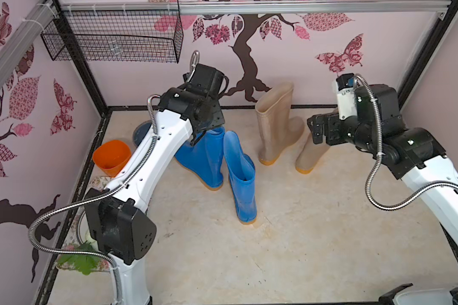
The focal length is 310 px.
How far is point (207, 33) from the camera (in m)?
1.039
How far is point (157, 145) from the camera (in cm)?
52.4
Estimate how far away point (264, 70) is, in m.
1.170
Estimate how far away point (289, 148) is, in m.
1.090
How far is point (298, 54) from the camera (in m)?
1.110
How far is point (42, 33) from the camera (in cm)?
83.0
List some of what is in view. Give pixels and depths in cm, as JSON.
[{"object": "black wire basket", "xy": [91, 27], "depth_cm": 96.6}]
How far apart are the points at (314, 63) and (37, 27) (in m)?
0.872
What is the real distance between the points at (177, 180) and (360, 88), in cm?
67.0
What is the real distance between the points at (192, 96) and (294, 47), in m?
0.630
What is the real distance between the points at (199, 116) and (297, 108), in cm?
72.1
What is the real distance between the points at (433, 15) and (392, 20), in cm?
12.5
